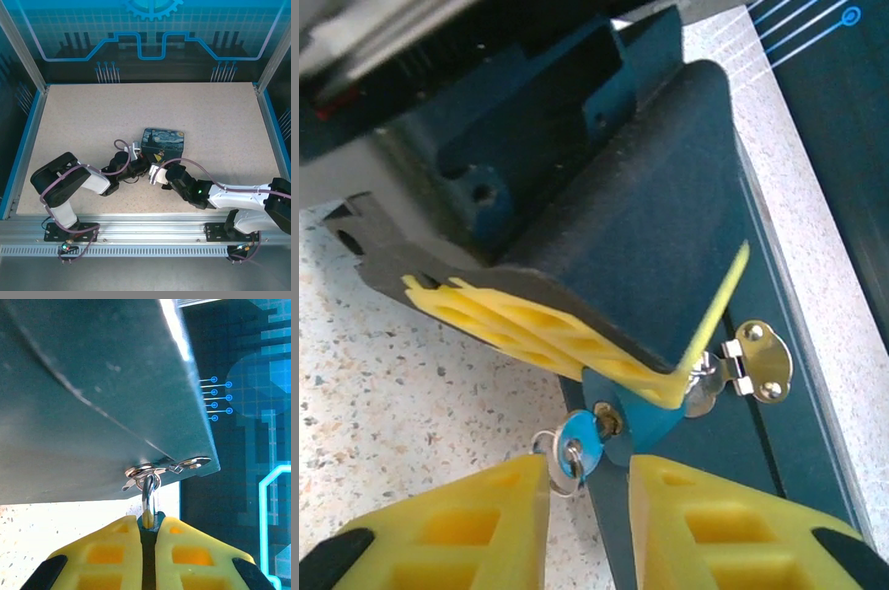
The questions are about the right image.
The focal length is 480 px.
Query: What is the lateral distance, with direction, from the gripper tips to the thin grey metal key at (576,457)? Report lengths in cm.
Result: 0.3 cm to the left
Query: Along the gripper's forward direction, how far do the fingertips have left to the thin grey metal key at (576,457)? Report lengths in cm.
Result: 0.7 cm
